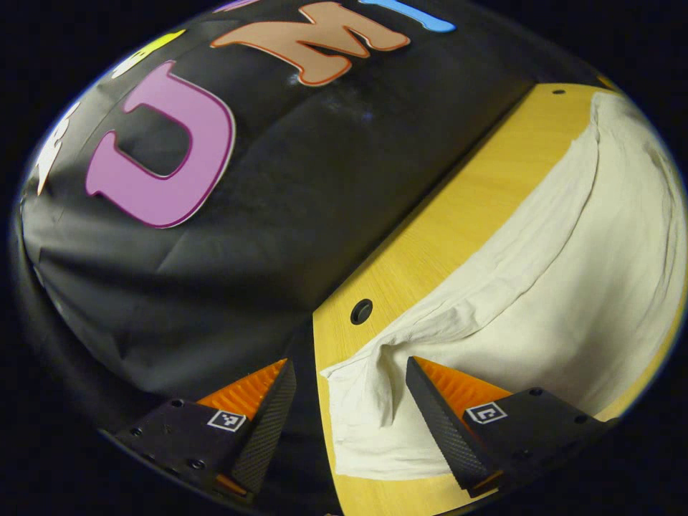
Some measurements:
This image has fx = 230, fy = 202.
(1) What's the depth to the spot at 468,229?
Solution: 12.1 in.
(2) Quick one: depth of the spot at 449,259?
Solution: 11.9 in.
(3) I'm wondering how far the spot at 274,122 is from the spot at 468,229.
Solution: 13.5 in.
(4) depth of the spot at 264,336
Solution: 17.2 in.
(5) What's the depth to the spot at 239,187?
Solution: 12.3 in.
(6) Depth to the spot at 509,123, please.
Solution: 13.7 in.
